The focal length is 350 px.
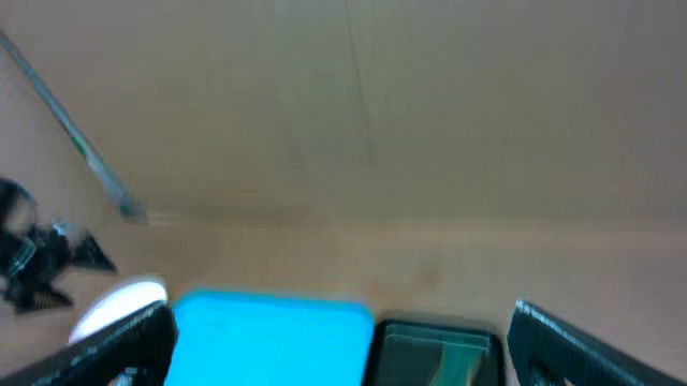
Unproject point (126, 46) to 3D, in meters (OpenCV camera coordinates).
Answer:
(-0.437, -0.296, 0.704)

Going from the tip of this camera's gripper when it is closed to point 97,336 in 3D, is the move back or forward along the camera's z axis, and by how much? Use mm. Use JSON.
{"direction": "back", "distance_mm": 25}

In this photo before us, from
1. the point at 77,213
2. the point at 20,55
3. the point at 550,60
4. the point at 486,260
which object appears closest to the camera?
the point at 550,60

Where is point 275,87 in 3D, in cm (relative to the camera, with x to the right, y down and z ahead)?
(-12.6, -20.2, 67.5)

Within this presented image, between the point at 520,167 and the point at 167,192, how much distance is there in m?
0.880

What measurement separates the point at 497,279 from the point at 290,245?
448 mm

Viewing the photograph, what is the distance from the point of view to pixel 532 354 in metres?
0.083

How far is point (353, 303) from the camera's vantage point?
640 millimetres

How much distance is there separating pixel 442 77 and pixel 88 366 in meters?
0.609

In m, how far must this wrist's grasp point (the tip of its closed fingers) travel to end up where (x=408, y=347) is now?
0.501

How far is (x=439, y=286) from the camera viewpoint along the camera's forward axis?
63.1cm

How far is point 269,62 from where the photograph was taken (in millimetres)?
645

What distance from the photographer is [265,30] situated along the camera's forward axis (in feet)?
2.002

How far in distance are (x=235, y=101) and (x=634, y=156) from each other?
2.429 feet

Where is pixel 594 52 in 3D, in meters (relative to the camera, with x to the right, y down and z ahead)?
(0.374, -0.206, 0.508)

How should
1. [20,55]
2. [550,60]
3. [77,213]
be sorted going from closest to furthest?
[550,60], [20,55], [77,213]

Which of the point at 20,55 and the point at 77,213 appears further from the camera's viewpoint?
the point at 77,213

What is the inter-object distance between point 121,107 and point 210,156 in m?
0.235

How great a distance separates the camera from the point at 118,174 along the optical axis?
980 mm

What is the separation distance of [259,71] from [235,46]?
0.059 m

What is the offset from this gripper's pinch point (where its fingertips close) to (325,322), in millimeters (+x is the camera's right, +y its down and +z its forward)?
(-26, 196, 520)

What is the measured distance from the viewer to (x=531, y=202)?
69.2 centimetres

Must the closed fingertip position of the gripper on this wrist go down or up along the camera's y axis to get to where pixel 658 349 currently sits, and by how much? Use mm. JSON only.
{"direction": "down", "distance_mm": 178}

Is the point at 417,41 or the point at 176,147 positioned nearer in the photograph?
the point at 417,41

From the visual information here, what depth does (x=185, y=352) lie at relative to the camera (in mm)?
625

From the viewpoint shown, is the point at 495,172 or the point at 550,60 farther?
the point at 495,172

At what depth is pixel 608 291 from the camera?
0.552 meters
